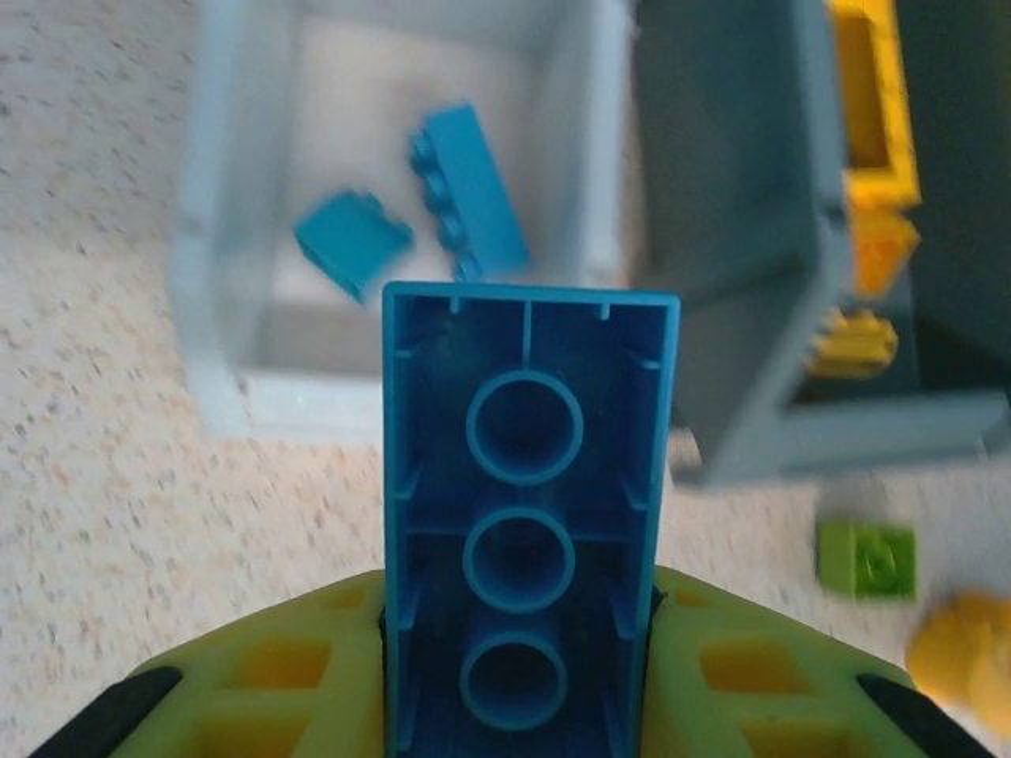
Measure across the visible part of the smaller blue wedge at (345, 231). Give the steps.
Actual size: about 3.0 cm
Edges: (319, 207), (385, 267)
Size in pixels = sqrt((385 - 319)^2 + (267 - 207)^2) = 89 px
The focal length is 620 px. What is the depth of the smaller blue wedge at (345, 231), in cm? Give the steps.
Depth = focal length * actual size / size in pixels = 620 * 3.0 / 89 = 20.9 cm
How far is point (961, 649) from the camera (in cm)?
26.0
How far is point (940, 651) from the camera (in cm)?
26.5
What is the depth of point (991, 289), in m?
0.249
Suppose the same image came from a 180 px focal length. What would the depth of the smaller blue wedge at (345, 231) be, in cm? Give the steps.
Depth = focal length * actual size / size in pixels = 180 * 3.0 / 89 = 6.1 cm
